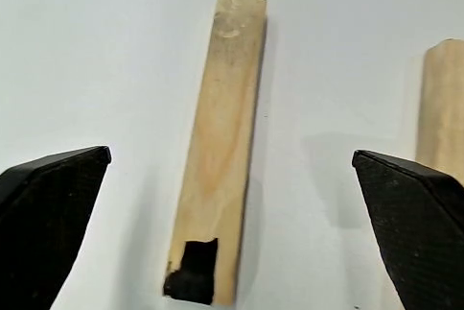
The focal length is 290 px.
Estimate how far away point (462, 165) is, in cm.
13.2
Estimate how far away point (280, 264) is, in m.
0.13
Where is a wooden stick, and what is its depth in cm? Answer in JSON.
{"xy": [205, 245], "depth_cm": 11.5}
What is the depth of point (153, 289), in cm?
12.1
